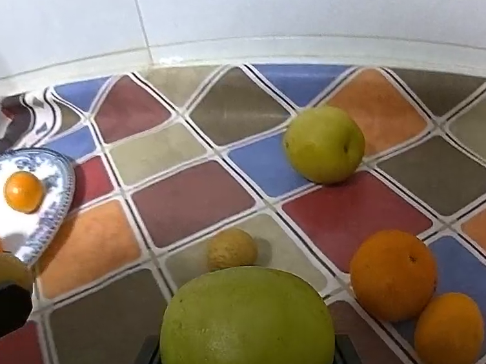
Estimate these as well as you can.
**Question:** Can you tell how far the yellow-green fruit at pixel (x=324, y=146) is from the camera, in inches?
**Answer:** 8.8 in.

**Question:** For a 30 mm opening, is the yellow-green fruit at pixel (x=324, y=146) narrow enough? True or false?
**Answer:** False.

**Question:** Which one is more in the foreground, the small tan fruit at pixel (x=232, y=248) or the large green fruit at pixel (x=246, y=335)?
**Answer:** The large green fruit.

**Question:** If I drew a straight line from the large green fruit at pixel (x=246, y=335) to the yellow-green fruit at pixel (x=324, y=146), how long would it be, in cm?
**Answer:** 16.0 cm.

